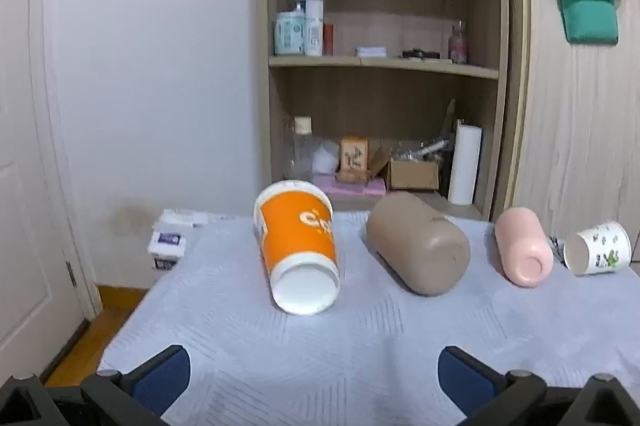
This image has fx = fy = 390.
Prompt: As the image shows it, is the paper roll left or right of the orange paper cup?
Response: right

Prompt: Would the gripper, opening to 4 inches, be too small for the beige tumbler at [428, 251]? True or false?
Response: false

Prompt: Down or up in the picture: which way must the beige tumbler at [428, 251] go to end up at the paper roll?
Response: up

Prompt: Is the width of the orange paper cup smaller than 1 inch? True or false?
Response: false

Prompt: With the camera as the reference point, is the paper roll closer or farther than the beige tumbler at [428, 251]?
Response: farther

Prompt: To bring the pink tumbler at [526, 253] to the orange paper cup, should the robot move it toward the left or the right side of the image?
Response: left

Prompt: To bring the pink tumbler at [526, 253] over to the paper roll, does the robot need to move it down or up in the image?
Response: up

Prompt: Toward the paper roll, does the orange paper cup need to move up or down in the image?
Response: up

